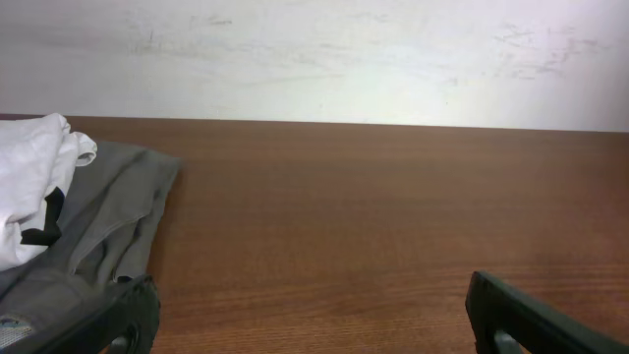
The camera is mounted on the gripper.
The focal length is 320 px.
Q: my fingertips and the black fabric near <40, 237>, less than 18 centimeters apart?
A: no
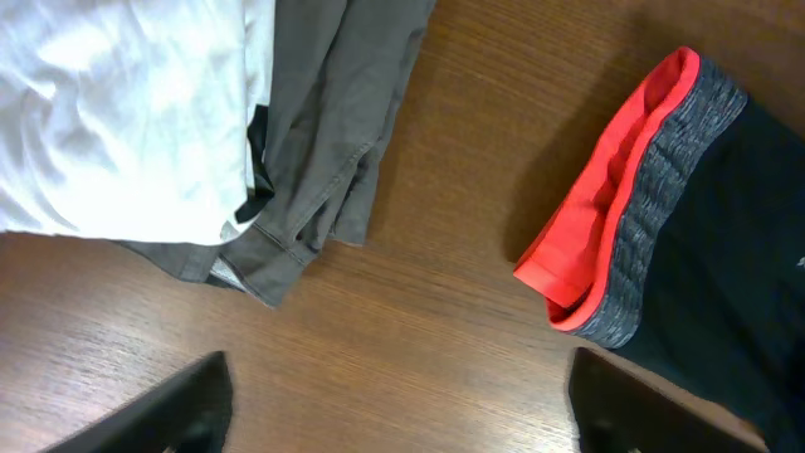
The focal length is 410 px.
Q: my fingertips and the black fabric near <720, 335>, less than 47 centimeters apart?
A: yes
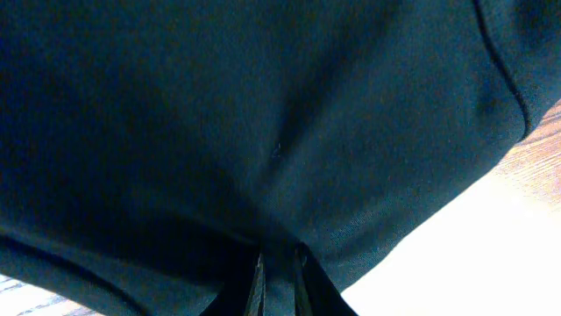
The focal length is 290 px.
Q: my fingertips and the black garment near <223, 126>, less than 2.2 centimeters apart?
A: no
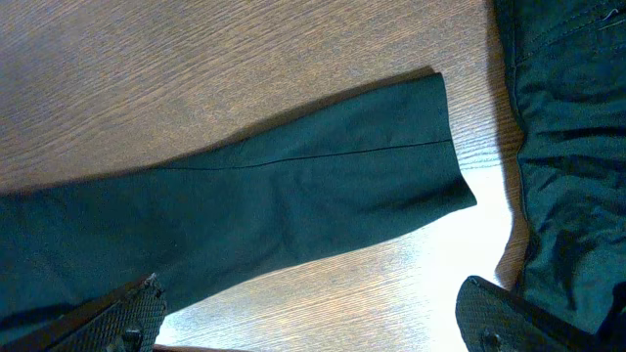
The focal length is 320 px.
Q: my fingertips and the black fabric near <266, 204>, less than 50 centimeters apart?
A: yes
